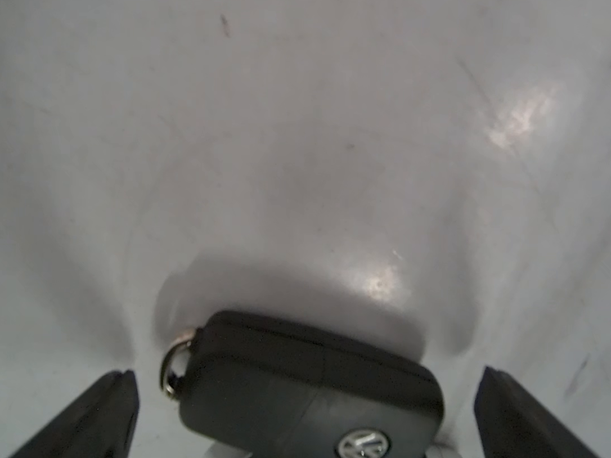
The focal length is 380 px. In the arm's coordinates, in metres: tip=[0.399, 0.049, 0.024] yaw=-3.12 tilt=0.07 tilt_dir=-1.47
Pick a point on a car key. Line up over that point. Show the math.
Car key: at (282, 388)
Spot straight below the gripper: (312, 391)
Gap right in the picture ≈ -0.007 m
Gap up in the picture ≈ 0.007 m
Picture right, in the arm's axes = (cos(yaw), sin(yaw)) = (cos(-3.12), sin(-3.12)) = (-1.000, -0.022)
Picture up, in the arm's axes = (-sin(yaw), cos(yaw)) = (0.022, -1.000)
Move = gap right * picture right + gap up * picture up = -0.007 * (-1.000, -0.022) + 0.007 * (0.022, -1.000) = (0.007, -0.007) m
Target = tip + move = (0.399, 0.049) + (0.007, -0.007) = (0.406, 0.042) m
Distance to move = sqrt(0.007^2 + (-0.007)^2) = 0.010 m
Lined up before moving (within 0.02 m)? 0.010 < 0.02, so yes
